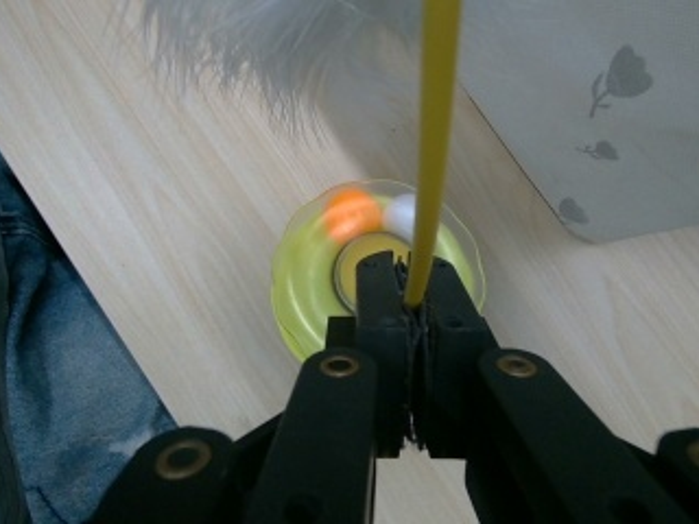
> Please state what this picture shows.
The picture shows a black gripper holding a thin yellow rod above a round yellow-green object on a light wood-grain surface.
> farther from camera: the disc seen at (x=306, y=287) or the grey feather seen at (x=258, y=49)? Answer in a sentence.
The grey feather is further away.
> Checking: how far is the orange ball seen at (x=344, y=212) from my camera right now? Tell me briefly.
Roughly 17 centimetres from the viewpoint.
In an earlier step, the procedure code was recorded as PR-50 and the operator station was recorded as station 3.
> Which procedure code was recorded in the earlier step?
The recorded procedure code was PR-50.
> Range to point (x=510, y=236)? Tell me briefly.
Depth: 28 centimetres.
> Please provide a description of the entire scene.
A black gripper grasps a thin yellow rod over a pale wood-grain surface, on which rests a round yellow-green object containing an orange ball and a whitish ball. Pale grey, feathery material is visible at the top, and a grey sheet with a leaf-like or heart-like pattern lies at the upper right. Blue denim fabric appears at the left edge.
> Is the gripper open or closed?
Closed on a yellow rod.
